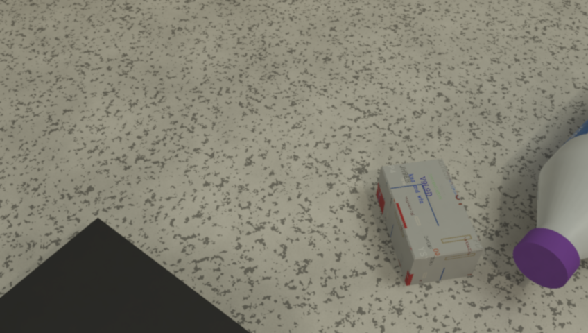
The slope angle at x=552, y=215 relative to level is 49°.
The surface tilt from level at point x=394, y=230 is 90°.
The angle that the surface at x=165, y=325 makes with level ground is 0°.
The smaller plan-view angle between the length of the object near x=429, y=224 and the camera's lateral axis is 80°.
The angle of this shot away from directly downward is 41°.
